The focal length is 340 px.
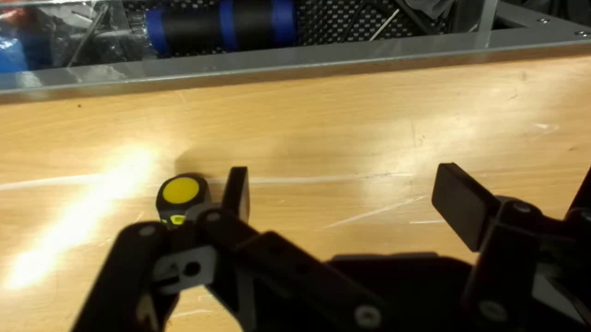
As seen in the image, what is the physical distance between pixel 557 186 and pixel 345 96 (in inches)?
6.86

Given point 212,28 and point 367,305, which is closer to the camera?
point 367,305

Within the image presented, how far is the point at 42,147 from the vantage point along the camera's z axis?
0.217m

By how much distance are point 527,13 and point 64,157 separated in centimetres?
36.1

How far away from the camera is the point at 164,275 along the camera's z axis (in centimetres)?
10.0

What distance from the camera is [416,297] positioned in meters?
0.079

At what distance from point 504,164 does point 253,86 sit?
0.587 ft

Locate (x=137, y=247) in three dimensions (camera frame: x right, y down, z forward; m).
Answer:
(-0.045, 0.023, 0.096)

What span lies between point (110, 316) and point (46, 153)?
0.193 metres

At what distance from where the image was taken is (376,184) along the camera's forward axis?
241 millimetres

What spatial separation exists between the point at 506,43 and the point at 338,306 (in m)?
0.226

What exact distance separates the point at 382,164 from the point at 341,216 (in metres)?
0.052

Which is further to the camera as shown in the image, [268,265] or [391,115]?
[391,115]

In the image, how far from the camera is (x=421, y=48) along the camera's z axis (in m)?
0.224

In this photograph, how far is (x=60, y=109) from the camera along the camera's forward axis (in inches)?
8.00

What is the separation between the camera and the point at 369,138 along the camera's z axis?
0.220m

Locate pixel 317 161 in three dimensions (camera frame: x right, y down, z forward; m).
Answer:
(0.015, -0.004, 0.229)

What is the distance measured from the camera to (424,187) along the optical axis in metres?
0.244

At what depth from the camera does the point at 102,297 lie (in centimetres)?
7.9

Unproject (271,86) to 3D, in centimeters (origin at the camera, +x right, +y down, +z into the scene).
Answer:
(-1.4, -4.7, 20.1)

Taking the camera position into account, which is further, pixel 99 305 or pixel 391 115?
pixel 391 115
